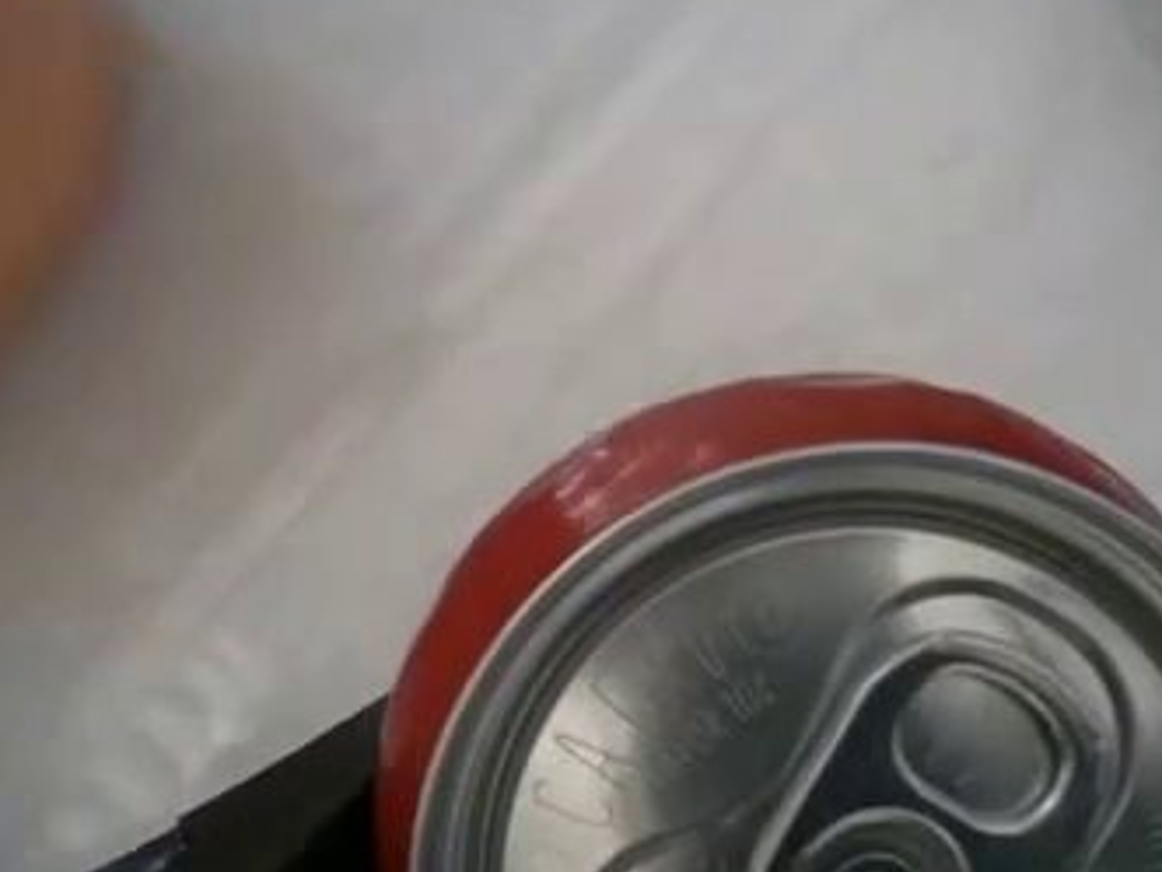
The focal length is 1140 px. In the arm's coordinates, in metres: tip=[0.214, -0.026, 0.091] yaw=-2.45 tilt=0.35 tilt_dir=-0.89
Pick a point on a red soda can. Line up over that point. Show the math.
Red soda can: at (869, 789)
Where the gripper would land: (754, 737)
Gap right in the picture ≈ 0.003 m
Gap up in the picture ≈ 0.004 m
Picture right, in the arm's axes = (cos(yaw), sin(yaw)) = (cos(-2.45), sin(-2.45)) = (-0.770, -0.638)
Picture up, in the arm's axes = (-sin(yaw), cos(yaw)) = (0.638, -0.770)
Move = gap right · picture right + gap up · picture up = 0.003 · (-0.770, -0.638) + 0.004 · (0.638, -0.770) = (0.000, -0.005) m
Target = tip + move = (0.214, -0.026) + (0.000, -0.005) = (0.214, -0.031) m
Distance to move = √(0.000² + (-0.005)²) = 0.005 m
Already lined up (within 0.02 m)? 0.005 < 0.02, so yes
